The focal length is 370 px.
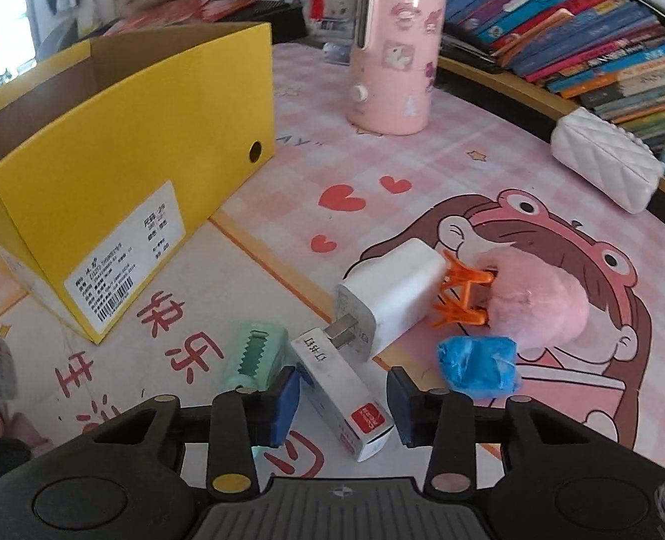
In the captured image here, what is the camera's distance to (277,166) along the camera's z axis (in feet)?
0.99

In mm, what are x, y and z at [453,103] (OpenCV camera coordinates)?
(153, -214, 425)

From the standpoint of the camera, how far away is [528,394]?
0.559ft

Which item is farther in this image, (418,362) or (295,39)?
(295,39)

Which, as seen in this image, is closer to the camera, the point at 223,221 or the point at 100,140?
the point at 100,140

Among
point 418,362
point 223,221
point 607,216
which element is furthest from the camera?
point 607,216

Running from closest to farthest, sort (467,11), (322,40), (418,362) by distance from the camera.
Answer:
(418,362) < (467,11) < (322,40)

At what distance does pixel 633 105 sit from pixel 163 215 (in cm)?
54.0

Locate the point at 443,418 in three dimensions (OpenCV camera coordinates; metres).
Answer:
(0.026, 0.035, 0.080)

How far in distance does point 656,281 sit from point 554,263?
0.12 metres

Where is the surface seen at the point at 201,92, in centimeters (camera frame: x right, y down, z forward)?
(-7.9, -10.7, 19.6)

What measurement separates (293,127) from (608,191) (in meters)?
0.33

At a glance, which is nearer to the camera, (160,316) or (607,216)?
(160,316)

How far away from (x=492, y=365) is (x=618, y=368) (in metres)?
0.12

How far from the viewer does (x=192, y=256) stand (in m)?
0.23

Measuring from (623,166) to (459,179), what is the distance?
0.578 ft

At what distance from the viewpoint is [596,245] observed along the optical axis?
0.26 m

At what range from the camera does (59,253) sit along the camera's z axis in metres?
0.14

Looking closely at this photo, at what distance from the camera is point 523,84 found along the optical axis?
1.383ft

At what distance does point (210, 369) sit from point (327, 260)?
3.81 inches

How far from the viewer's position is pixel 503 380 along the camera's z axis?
136mm

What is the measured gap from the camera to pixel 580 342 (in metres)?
0.19

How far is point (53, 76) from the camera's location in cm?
26.0
